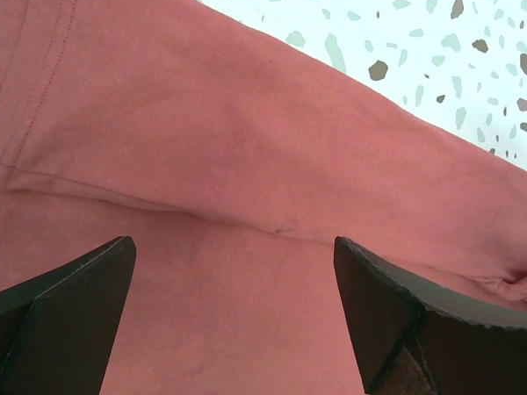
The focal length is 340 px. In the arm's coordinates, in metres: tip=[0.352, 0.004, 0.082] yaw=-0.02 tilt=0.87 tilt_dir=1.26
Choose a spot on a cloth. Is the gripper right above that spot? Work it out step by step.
Cloth: at (129, 111)
Spot straight below the gripper: (199, 223)
Offset right in the image ~ -0.042 m
Offset up in the image ~ 0.066 m
Image right, in the arm's axes = (cos(yaw), sin(yaw)) = (cos(-0.02), sin(-0.02)) = (1.000, -0.020)
Image up, in the arm's axes = (-sin(yaw), cos(yaw)) = (0.020, 1.000)
Move = offset right * image right + offset up * image up = -0.042 * (1.000, -0.020) + 0.066 * (0.020, 1.000) = (-0.041, 0.067) m
Goal = tip + move = (0.352, 0.004) + (-0.041, 0.067) = (0.311, 0.071) m
Length of the move = sqrt((-0.041)**2 + 0.067**2) = 0.079 m
Lined up (within 0.02 m)? 0.079 >= 0.02, so no
